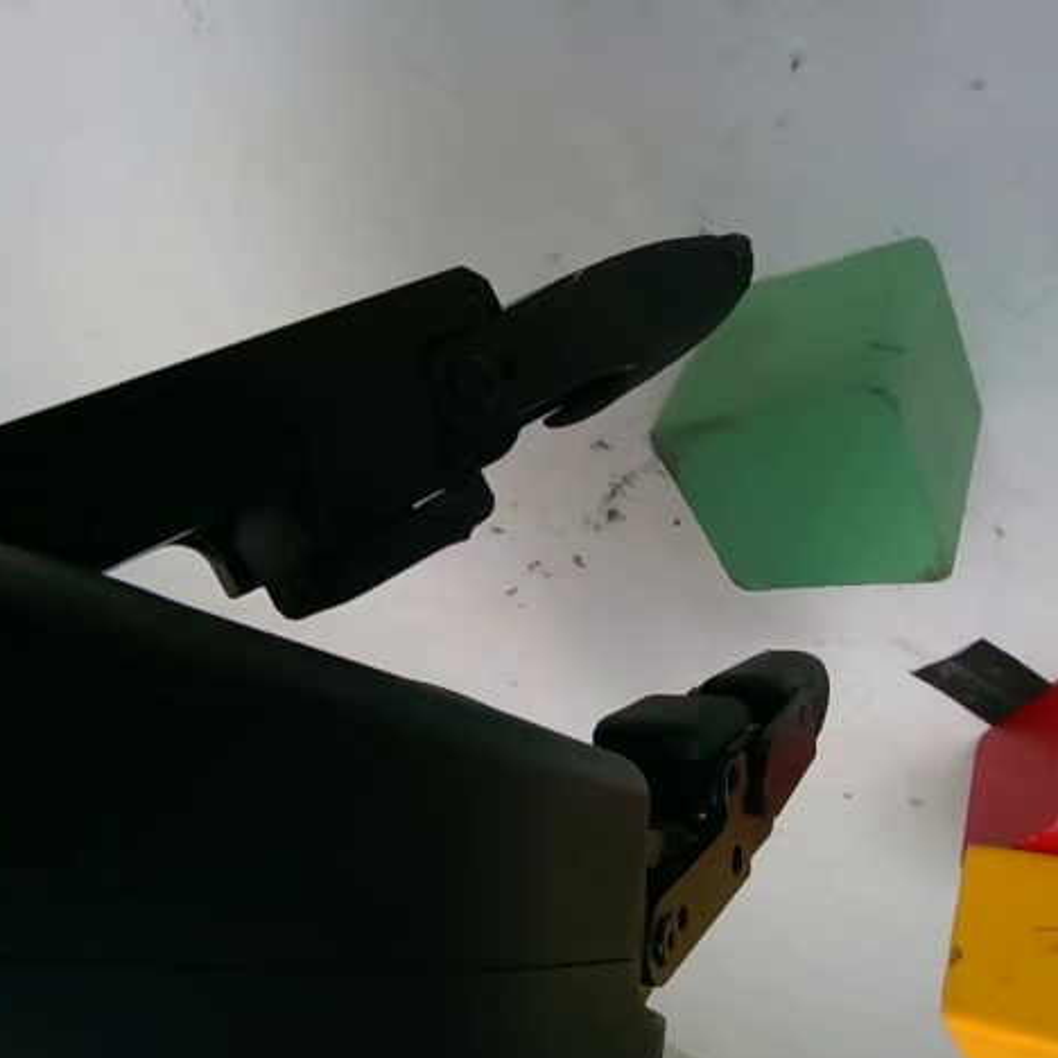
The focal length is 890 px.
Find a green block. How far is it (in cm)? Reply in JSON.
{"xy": [817, 428], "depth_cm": 15.6}
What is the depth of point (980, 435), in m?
0.203
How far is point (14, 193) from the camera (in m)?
0.286
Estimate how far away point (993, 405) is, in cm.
19.7
